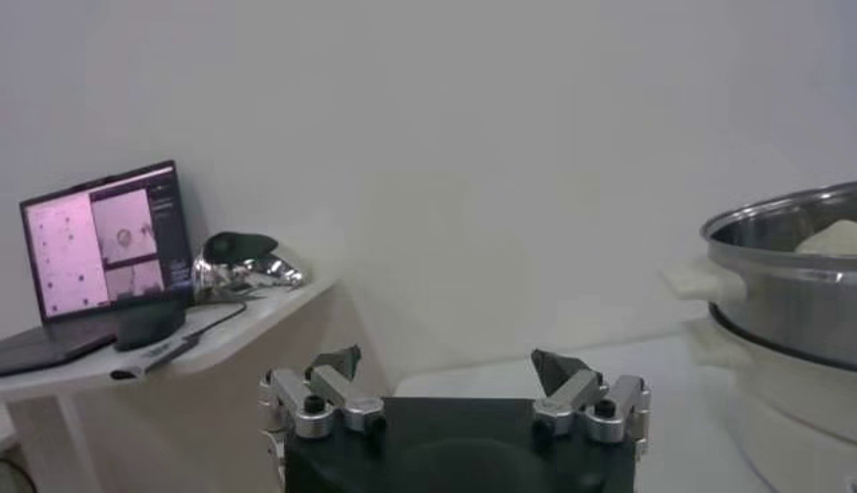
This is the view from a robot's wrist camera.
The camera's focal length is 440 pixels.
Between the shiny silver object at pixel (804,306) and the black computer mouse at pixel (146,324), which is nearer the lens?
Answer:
The shiny silver object.
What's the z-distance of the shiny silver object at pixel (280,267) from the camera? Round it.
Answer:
0.70 meters.
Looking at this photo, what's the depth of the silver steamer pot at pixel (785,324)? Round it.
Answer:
0.29 meters.
